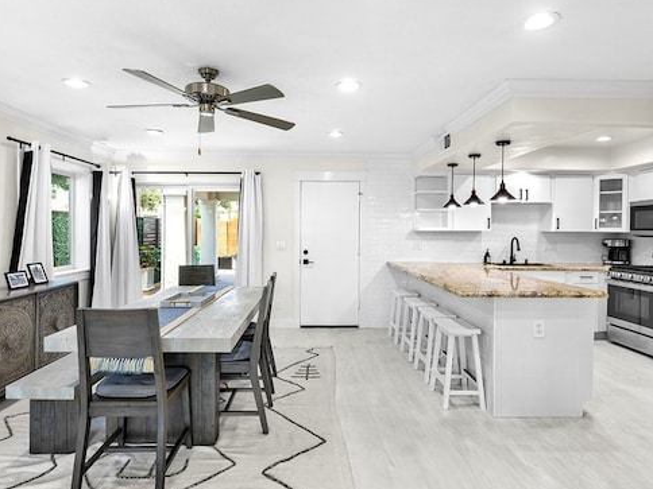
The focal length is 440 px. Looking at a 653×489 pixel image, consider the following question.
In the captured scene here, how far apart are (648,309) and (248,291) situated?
4.11 metres

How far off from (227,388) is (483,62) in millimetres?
2996

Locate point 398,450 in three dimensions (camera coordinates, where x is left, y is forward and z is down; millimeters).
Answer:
(-420, 2570, 1204)

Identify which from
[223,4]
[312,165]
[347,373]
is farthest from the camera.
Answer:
[312,165]

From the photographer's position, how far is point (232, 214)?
6.17 metres

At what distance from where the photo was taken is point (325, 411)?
3136 millimetres

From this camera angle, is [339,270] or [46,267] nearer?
[46,267]

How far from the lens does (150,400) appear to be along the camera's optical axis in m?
2.13

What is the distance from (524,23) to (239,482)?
2755 millimetres

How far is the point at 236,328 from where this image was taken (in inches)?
96.2

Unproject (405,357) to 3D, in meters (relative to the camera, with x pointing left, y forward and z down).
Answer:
(-0.81, 4.56, 1.17)

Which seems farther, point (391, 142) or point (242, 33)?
point (391, 142)

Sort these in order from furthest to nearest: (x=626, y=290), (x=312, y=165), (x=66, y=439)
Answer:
(x=312, y=165) → (x=626, y=290) → (x=66, y=439)

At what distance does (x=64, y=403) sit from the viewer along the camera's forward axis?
8.17ft

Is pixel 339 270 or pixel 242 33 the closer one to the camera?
pixel 242 33

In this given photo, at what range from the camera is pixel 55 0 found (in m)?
2.07

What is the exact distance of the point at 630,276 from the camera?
491cm

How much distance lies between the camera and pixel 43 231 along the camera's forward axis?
4.10 m

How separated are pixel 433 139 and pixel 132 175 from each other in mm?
3882

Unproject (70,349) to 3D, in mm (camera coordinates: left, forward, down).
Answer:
(1292, 2208, 532)

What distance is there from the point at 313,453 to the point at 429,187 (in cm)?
424

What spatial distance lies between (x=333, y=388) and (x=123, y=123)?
326cm

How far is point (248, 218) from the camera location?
5720 mm
